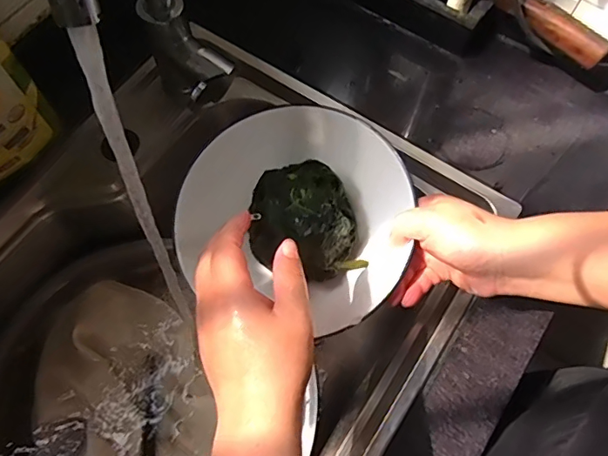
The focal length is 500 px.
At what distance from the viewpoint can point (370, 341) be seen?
62.6cm

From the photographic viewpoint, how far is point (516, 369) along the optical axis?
0.438 metres

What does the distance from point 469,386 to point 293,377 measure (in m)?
0.222

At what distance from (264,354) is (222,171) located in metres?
0.194

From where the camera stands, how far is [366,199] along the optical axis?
1.401 feet

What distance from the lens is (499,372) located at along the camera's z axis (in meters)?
0.438

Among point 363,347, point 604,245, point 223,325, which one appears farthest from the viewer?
point 363,347

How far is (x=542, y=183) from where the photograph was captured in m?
0.509

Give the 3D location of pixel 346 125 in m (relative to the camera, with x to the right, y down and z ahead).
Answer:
(0.035, -0.085, 0.416)

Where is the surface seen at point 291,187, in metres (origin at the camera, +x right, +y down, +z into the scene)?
(-0.010, -0.032, 0.393)

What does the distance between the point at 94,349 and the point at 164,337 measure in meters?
0.073

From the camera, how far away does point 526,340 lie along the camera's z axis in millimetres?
448

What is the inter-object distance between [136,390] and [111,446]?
5.6 cm

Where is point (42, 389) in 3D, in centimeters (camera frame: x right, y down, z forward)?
(-26.7, 16.5, 50.8)

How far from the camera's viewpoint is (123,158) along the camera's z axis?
1.027 feet

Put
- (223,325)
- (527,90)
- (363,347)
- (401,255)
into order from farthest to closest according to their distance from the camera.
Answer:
(363,347) > (527,90) > (401,255) > (223,325)

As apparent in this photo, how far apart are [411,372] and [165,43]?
391mm

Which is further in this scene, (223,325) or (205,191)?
(205,191)

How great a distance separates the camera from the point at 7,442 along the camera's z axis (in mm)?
491

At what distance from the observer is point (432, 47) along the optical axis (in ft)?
1.912

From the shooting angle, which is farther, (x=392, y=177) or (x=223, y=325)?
(x=392, y=177)

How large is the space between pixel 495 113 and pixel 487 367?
0.274 metres
